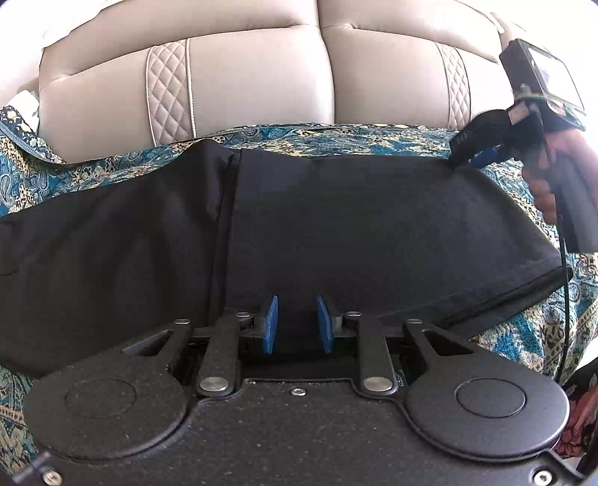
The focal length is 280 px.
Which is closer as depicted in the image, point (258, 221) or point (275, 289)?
point (275, 289)

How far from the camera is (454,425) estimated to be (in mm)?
41

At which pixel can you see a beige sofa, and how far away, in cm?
(262, 82), 47.5 cm

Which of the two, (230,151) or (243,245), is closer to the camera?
(243,245)

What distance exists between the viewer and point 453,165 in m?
0.304

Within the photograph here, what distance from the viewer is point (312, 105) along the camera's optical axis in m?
0.522

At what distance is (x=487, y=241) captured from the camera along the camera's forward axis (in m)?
0.216

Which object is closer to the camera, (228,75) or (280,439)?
(280,439)

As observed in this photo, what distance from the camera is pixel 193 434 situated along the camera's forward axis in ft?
0.139

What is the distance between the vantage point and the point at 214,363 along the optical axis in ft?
0.225

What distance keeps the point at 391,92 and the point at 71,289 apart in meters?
0.649

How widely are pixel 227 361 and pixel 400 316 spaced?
0.125m

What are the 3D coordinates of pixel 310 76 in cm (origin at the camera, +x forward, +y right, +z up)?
(49.9, 2.3, 32.3)

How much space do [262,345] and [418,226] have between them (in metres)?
0.183

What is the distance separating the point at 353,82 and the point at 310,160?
1.144 ft

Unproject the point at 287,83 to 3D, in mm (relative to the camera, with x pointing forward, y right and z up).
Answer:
(491, -22, 300)

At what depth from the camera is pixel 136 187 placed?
0.837ft

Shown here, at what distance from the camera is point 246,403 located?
0.178 ft
